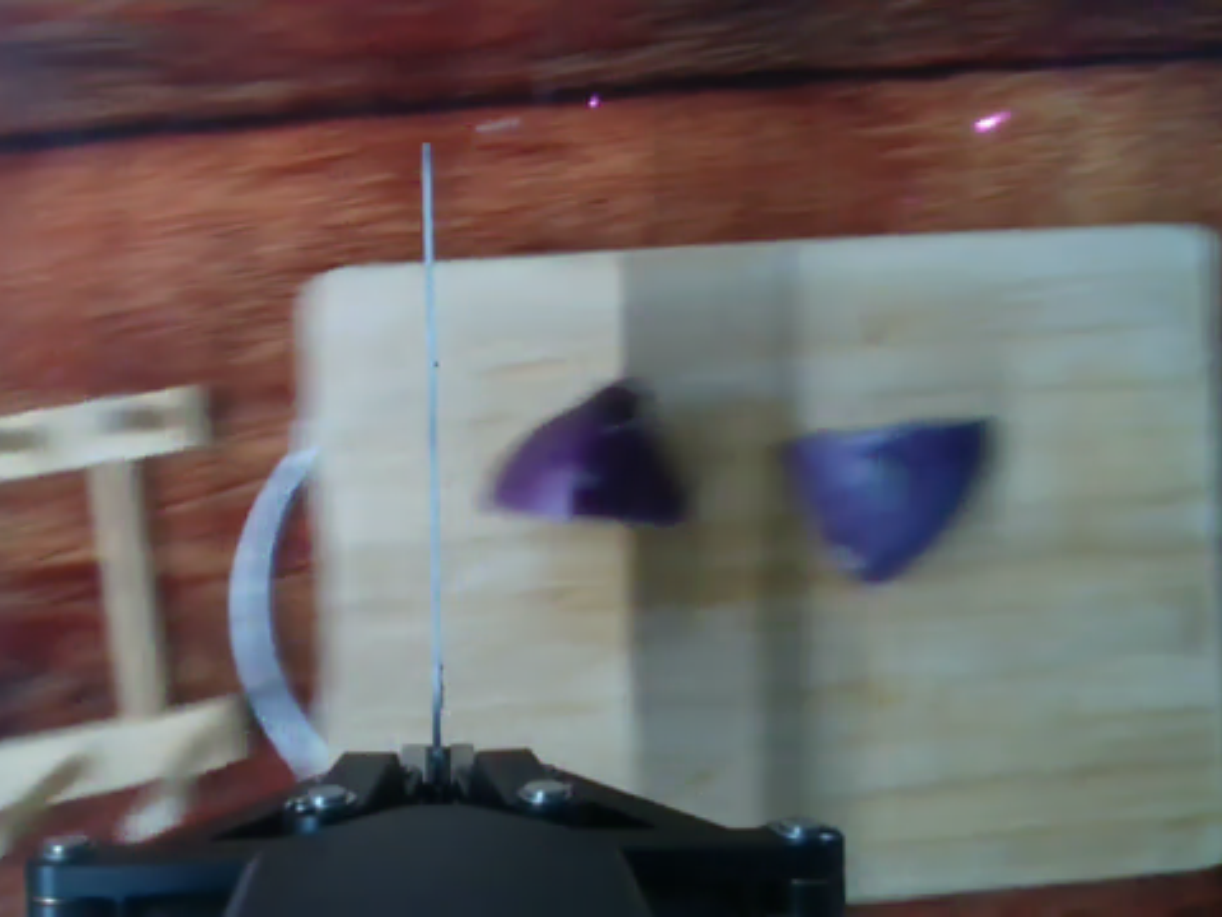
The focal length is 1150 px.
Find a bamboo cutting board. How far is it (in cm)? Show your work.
Position in the image: (973, 709)
Edge pixels: (825, 242), (845, 831)
Size in the image = sqrt((845 - 825)^2 + (831 - 242)^2) = 589 px
Actual size ≈ 21.4 cm
Distance = focal length * actual size / size in the image = 1150 * 21.4 / 589 = 41.8 cm
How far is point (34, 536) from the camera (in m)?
0.416
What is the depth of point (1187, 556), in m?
0.429
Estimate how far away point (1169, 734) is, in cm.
43.0
